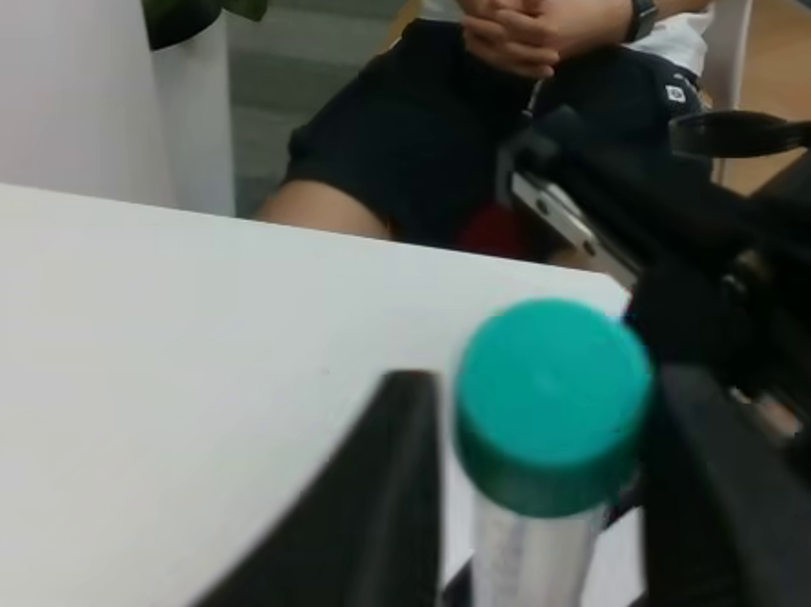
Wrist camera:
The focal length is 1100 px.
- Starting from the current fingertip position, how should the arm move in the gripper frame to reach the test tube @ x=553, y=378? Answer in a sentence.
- The test tube @ x=553, y=378 is 0mm to the right, 13mm up and 5mm back.
